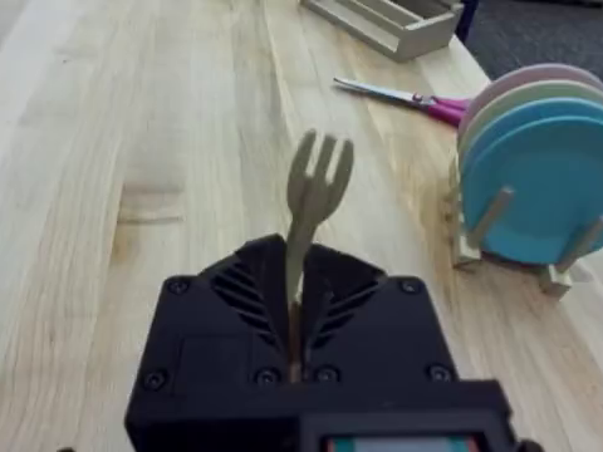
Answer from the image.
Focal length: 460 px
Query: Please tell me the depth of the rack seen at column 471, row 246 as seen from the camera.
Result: 0.341m.
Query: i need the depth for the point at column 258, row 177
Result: 0.379m.
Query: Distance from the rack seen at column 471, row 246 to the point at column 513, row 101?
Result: 0.106m.
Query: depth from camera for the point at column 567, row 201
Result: 0.314m.
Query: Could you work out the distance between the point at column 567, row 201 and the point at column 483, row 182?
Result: 0.057m.
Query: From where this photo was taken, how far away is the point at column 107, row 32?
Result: 0.498m.
